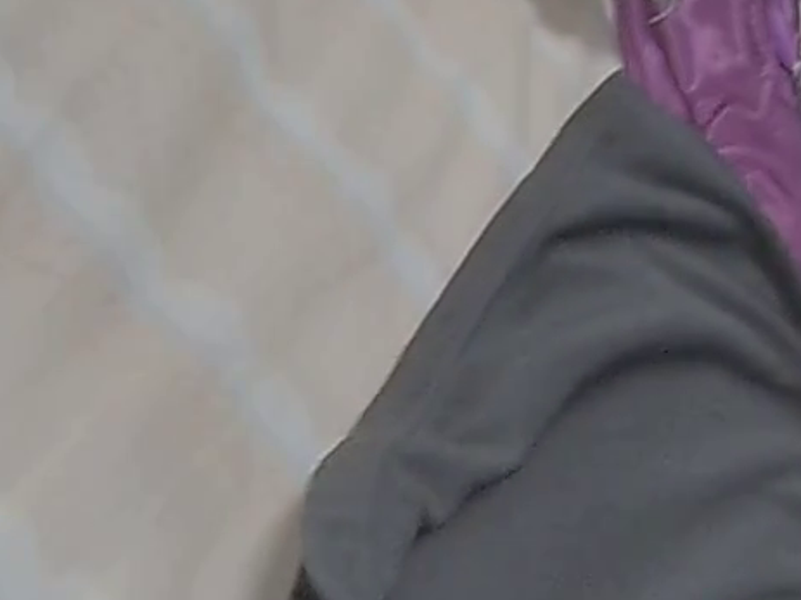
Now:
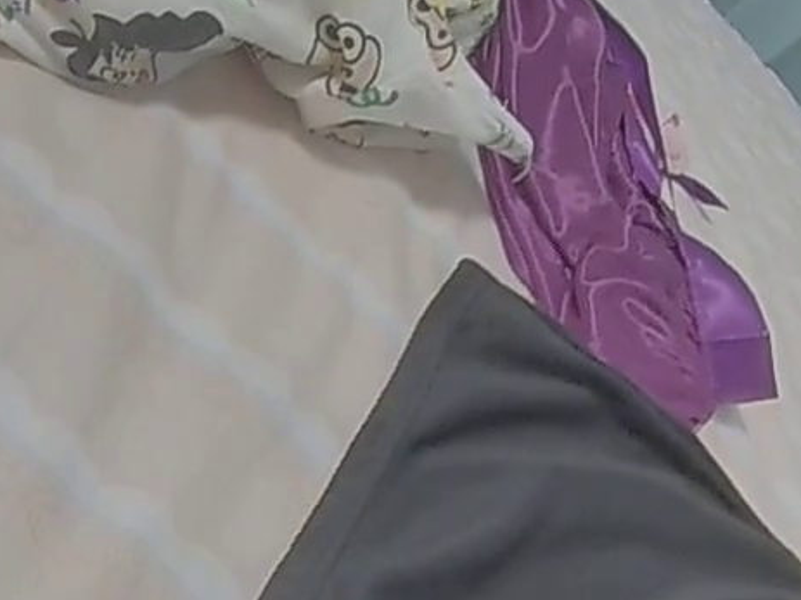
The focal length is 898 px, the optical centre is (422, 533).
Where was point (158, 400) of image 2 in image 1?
[242, 189]
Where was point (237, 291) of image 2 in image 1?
[343, 81]
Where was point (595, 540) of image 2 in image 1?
[689, 425]
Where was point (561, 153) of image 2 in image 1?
[703, 1]
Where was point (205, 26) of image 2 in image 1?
out of view
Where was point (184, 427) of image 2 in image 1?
[268, 225]
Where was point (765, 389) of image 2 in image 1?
out of view
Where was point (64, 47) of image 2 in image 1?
out of view
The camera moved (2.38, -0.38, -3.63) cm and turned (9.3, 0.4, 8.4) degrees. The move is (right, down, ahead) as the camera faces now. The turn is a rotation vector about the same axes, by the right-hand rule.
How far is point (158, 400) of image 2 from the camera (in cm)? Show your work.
Same point in image 1: (242, 189)
Lens distortion: too large to triangulate
Depth: about 27.8 cm
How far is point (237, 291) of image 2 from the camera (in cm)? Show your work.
Same point in image 1: (343, 81)
Lens distortion: too large to triangulate
Depth: about 32.0 cm
